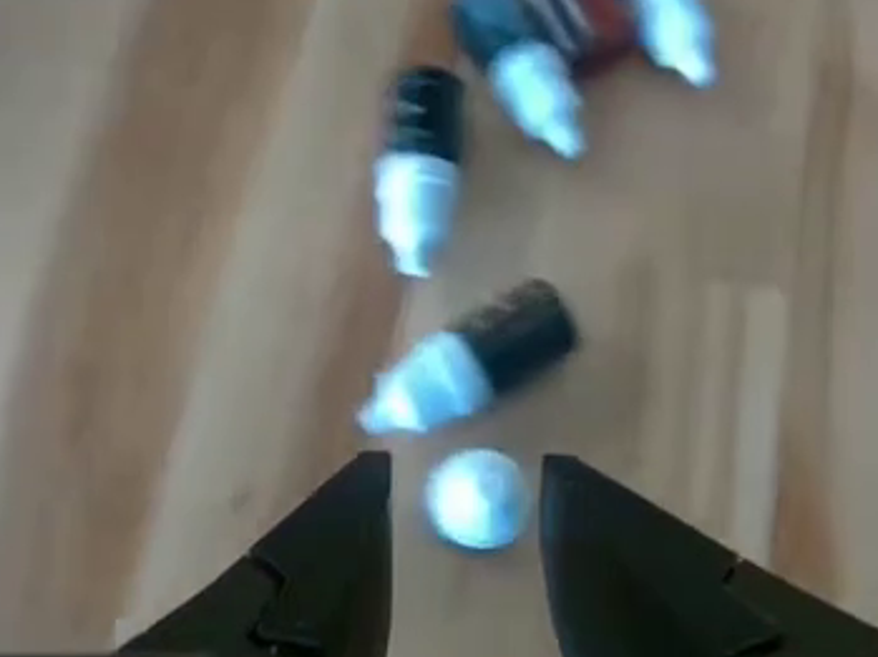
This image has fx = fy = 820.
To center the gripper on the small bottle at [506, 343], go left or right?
Right.
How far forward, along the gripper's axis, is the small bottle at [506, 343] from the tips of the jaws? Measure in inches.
2.7 inches.
